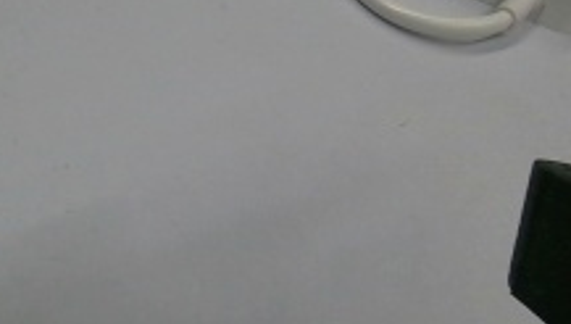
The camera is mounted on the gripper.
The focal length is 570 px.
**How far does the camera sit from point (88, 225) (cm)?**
15.0 centimetres or so.

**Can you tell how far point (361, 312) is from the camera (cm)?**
The depth is 15.1 centimetres.

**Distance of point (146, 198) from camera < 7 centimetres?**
No.

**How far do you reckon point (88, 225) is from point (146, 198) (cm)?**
About 1.8 centimetres.

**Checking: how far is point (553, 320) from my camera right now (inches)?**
3.7 inches or so.

